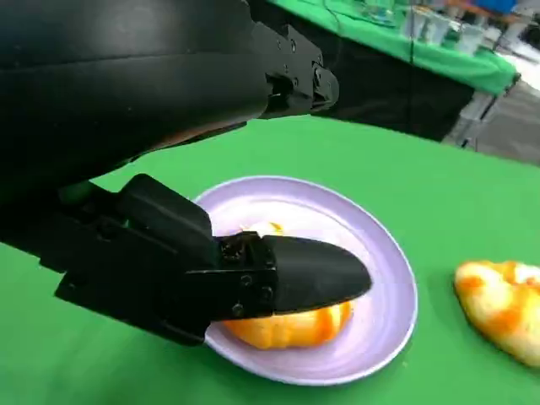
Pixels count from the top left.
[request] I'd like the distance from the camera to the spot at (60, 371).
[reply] About 18.6 cm from the camera.
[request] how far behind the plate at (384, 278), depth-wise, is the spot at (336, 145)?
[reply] My estimate is 19.6 cm.
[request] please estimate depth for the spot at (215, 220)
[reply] About 28.5 cm from the camera.
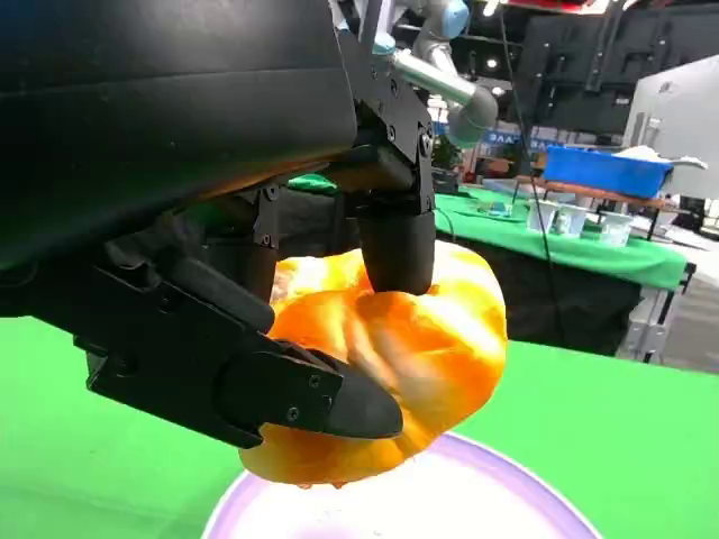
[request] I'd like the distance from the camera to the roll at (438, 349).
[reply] About 13.9 cm from the camera.
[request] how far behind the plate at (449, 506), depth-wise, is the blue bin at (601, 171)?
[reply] My estimate is 63.0 cm.
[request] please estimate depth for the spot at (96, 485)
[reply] About 24.3 cm from the camera.
